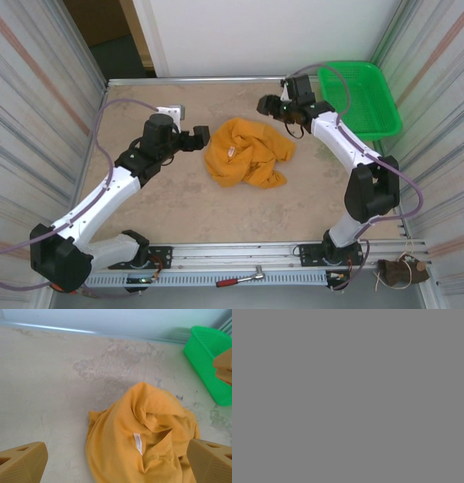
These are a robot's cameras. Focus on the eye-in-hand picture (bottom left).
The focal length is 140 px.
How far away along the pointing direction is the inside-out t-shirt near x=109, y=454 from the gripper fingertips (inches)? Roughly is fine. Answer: 5 inches.
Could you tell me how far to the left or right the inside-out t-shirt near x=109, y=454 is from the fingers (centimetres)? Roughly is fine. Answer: 1 centimetre left.
